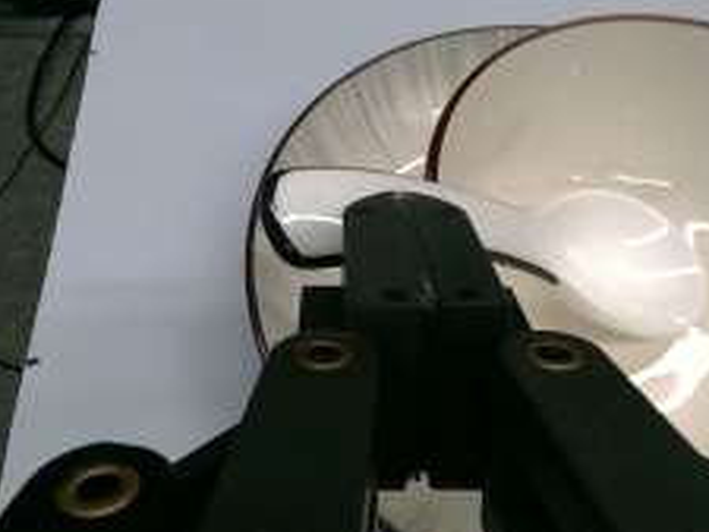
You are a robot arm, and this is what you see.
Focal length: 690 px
Identify the one closer to the camera: the surface at (464,454) or the surface at (442,130).
Answer:
The surface at (464,454)
distance from camera to the surface at (118,338)?
Answer:
About 7.4 inches
Camera-to-plate at (357,121) range?
Answer:
About 8.3 inches
